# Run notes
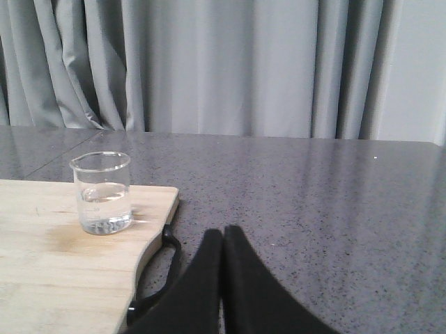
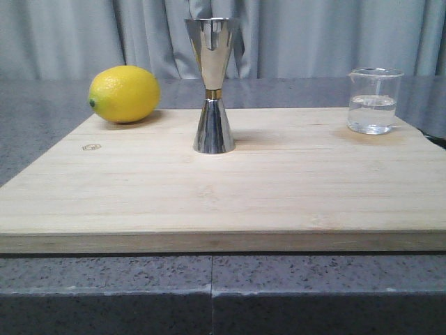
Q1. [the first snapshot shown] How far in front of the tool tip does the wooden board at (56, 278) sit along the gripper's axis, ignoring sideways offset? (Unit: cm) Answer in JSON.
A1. {"value_cm": 9.7}

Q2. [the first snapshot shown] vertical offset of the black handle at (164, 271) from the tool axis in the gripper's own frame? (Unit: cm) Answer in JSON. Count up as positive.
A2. {"up_cm": -11.2}

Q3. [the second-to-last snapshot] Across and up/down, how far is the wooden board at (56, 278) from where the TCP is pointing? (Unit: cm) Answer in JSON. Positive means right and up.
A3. {"right_cm": -11.6, "up_cm": -9.0}

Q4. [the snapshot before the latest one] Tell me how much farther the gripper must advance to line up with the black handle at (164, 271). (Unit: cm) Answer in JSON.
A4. {"value_cm": 13.0}

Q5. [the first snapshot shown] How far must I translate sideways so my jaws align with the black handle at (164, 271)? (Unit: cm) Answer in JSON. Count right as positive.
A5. {"right_cm": -4.9}

